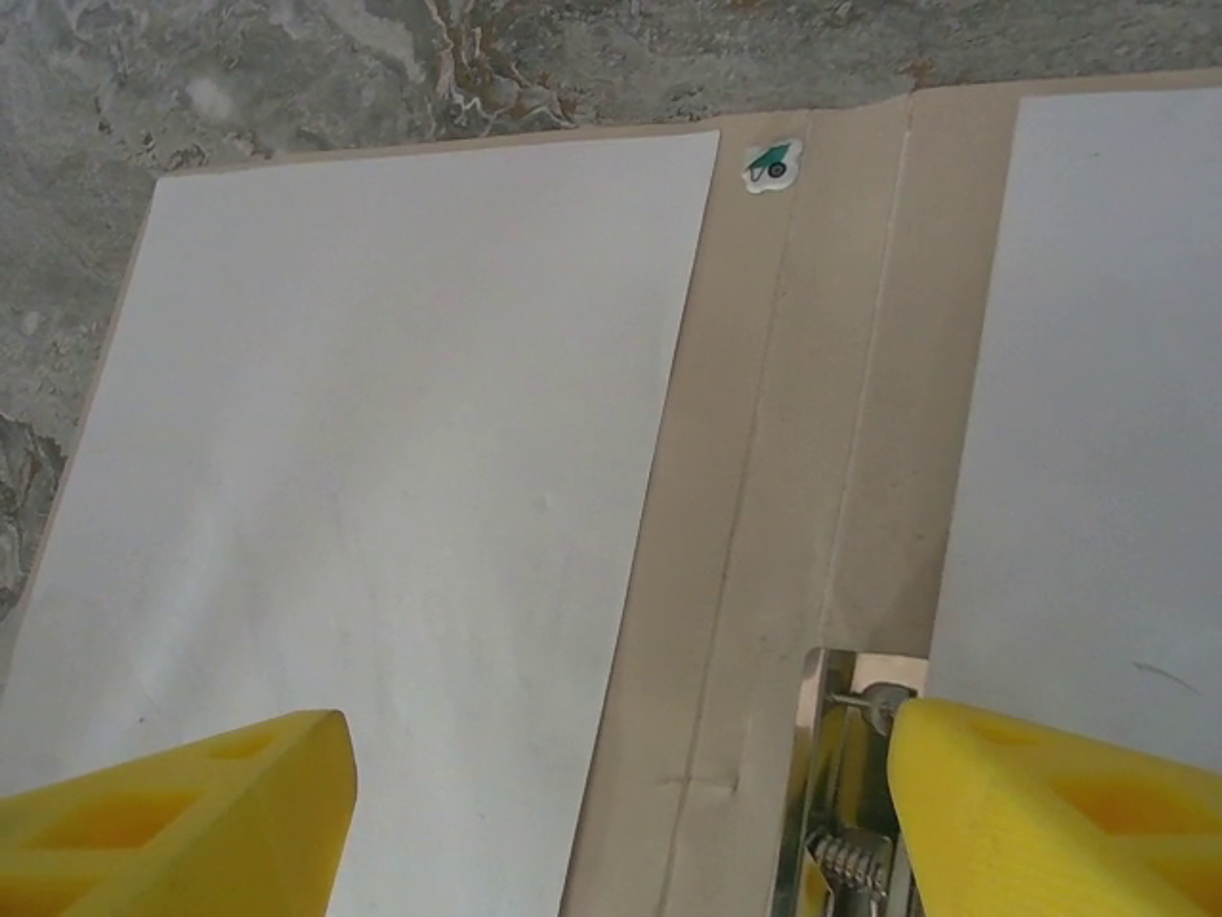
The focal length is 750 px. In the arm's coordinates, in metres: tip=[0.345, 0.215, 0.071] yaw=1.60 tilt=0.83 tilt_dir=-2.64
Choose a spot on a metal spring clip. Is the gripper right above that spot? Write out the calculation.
Metal spring clip: pixel (850, 803)
Going straight down, the gripper lands at: (744, 718)
Gap right in the image ≈ 0.018 m
Gap up in the image ≈ -0.014 m
Image right, in the arm's axes = (cos(yaw), sin(yaw)) = (cos(1.60), sin(1.60)) = (-0.029, 1.000)
Image up, in the arm's axes = (-sin(yaw), cos(yaw)) = (-1.000, -0.029)
Move = gap right × image right + gap up × image up = 0.018 × (-0.029, 1.000) + (-0.014) × (-1.000, -0.029) = (0.013, 0.018) m
New position = tip + move = (0.345, 0.215) + (0.013, 0.018) = (0.358, 0.233) m
Distance to move = √(0.013² + 0.018²) = 0.022 m
Lined up (within 0.02 m)? 0.022 ≥ 0.02, so no
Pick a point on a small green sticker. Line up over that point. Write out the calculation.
Small green sticker: pixel (770, 167)
Going straight down, the gripper lands at: (744, 718)
Gap right in the image ≈ 0.014 m
Gap up in the image ≈ 0.110 m
Image right, in the arm's axes = (cos(yaw), sin(yaw)) = (cos(1.60), sin(1.60)) = (-0.029, 1.000)
Image up, in the arm's axes = (-sin(yaw), cos(yaw)) = (-1.000, -0.029)
Move = gap right × image right + gap up × image up = 0.014 × (-0.029, 1.000) + 0.110 × (-1.000, -0.029) = (-0.110, 0.011) m
New position = tip + move = (0.345, 0.215) + (-0.110, 0.011) = (0.235, 0.226) m
Distance to move = √((-0.110)² + 0.011²) = 0.111 m
Lined up before the move (within 0.02 m)? 0.111 ≥ 0.02, so no
